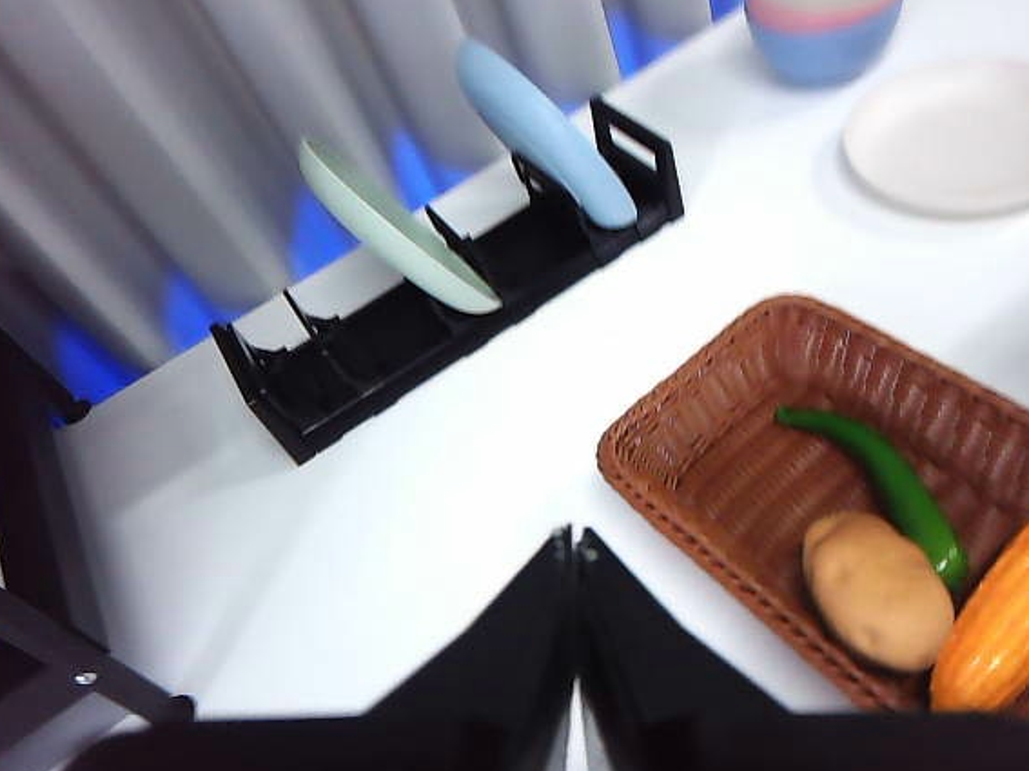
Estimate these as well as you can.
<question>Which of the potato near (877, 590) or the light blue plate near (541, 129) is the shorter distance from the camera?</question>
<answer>the potato</answer>
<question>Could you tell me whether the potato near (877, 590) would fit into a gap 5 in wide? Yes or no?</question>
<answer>yes</answer>
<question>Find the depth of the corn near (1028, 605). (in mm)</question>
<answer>396 mm</answer>
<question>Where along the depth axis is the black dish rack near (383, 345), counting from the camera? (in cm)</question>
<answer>71 cm</answer>
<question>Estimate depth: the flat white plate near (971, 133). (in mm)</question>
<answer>724 mm</answer>
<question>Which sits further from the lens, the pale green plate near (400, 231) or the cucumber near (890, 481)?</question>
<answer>the pale green plate</answer>
